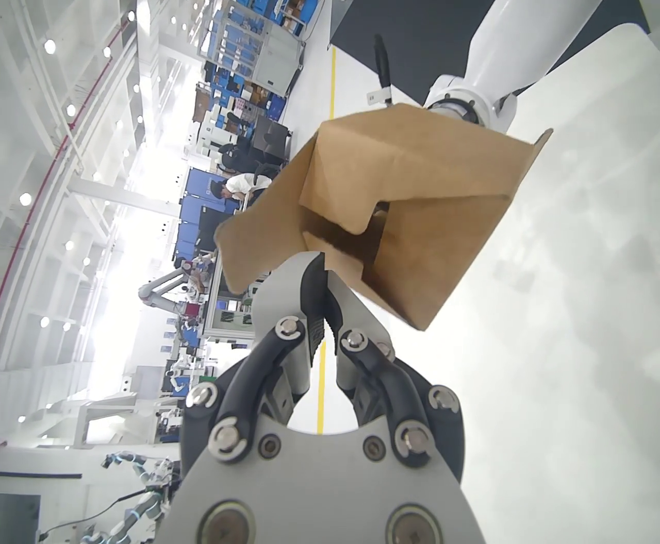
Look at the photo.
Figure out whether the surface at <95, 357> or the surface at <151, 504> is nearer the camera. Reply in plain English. The closer one is the surface at <151, 504>.
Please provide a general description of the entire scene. A metallic gripper with dark linkages points towards an open brown cardboard box, with part of a white robot arm visible behind it. The view is turned on its side, showing a spacious indoor facility with ceiling lights, people, workstations and other robot arms in the background. A pale, smooth surface fills much of the right side.
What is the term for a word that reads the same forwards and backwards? A palindrome
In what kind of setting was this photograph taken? A large, brightly lit indoor workshop or laboratory
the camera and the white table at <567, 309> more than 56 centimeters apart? No.
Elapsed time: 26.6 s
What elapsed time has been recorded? The recorded elapsed time is 26.6 seconds.
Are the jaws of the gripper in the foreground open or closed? Nearly closed
